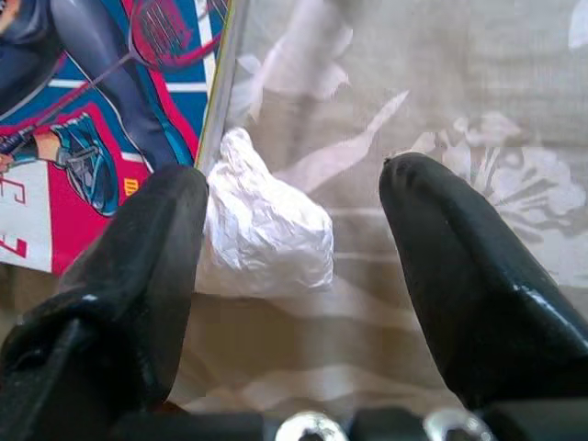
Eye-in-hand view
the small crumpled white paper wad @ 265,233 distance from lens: 10.3cm
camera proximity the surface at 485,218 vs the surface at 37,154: The surface at 485,218
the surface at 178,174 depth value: 9.1cm
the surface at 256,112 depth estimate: 11.8cm
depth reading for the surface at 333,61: 11.7cm
